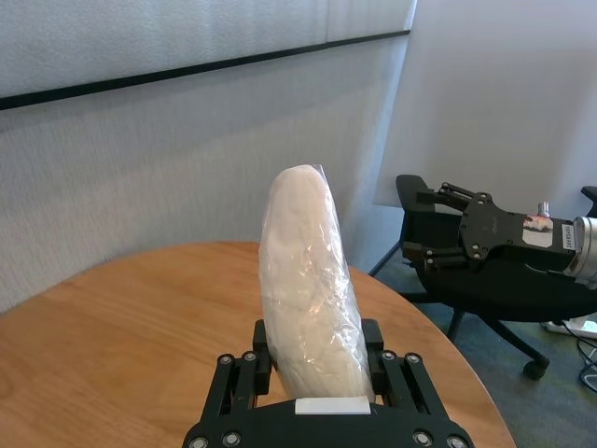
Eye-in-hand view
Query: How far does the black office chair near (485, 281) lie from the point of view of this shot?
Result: Somewhere near 96.1 cm.
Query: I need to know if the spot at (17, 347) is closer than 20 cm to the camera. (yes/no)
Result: no
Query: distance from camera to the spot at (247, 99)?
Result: Depth: 66.3 cm.
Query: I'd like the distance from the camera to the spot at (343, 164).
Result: Somewhere near 106.9 cm.
